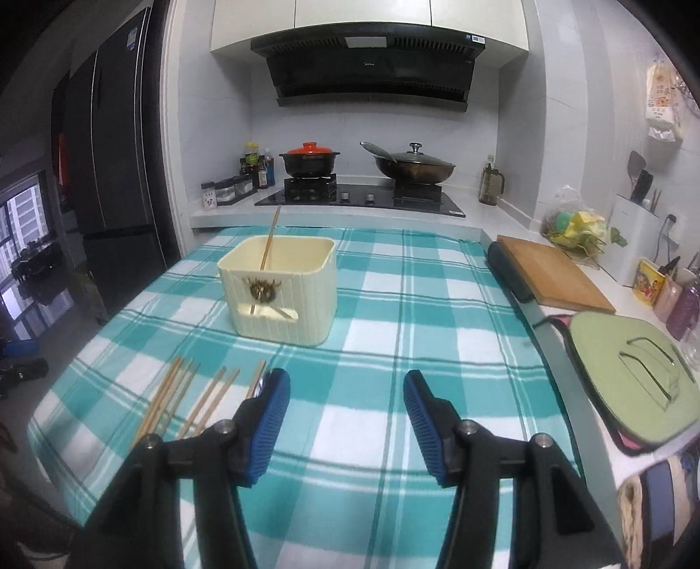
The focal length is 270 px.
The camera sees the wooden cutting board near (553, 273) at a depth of 0.440 m.
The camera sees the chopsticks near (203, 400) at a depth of 0.302 m.
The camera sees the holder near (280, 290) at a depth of 0.345 m.
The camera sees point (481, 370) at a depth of 0.346 m.
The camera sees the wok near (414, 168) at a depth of 0.823 m.
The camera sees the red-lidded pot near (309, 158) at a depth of 0.909 m.
